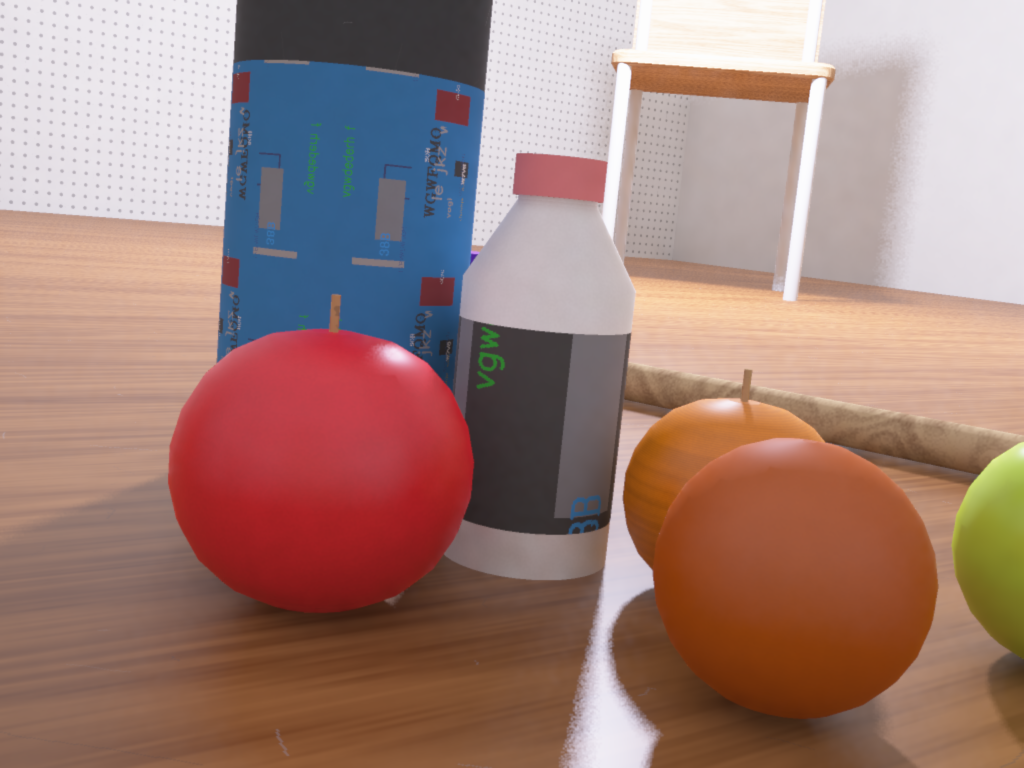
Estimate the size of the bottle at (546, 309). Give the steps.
True size ≈ 13.4 cm
Endpoints: (519, 578), (562, 155)
Size in pixels = √((562 - 519)² + (578 - 155)²) = 425 px
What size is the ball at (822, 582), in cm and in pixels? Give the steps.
True size ≈ 6.3 cm
Endpoints: (654, 554), (935, 601)
Size in pixels = √((935 - 654)² + (601 - 554)²) = 285 px
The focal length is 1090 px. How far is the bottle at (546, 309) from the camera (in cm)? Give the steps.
Distance = focal length · true size / size in pixels = 1090 · 13.4 / 425 = 34.4 cm
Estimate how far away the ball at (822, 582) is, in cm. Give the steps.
Distance = focal length · true size / size in pixels = 1090 · 6.3 / 285 = 24.1 cm
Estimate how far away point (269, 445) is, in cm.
26.6
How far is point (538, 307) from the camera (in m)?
0.334
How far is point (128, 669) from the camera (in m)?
0.256
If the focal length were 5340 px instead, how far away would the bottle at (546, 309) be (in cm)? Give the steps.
Distance = focal length · true size / size in pixels = 5340 · 13.4 / 425 = 168.4 cm
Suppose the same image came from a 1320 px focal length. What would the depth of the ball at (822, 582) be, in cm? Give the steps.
Distance = focal length · true size / size in pixels = 1320 · 6.3 / 285 = 29.2 cm
